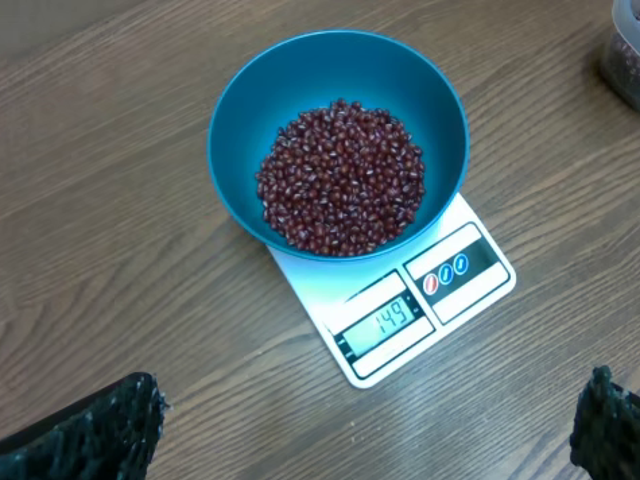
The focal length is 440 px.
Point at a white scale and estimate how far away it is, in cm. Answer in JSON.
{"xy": [387, 302], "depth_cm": 33.1}
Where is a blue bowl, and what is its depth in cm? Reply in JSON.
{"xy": [350, 65], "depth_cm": 32.9}
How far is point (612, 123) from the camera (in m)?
0.406
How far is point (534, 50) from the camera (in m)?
0.432
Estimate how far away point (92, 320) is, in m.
0.343
